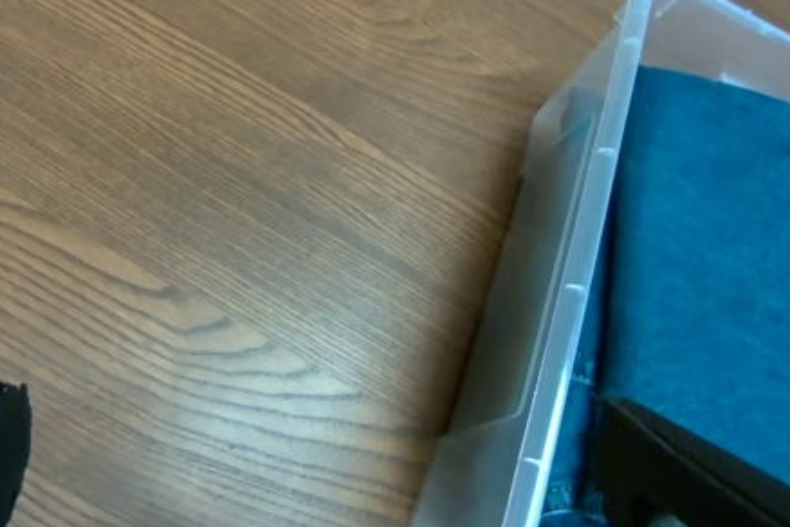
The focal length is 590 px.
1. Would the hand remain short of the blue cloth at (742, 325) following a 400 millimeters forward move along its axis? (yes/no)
No.
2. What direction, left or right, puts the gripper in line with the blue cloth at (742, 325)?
right
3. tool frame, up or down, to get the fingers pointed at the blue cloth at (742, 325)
Down.
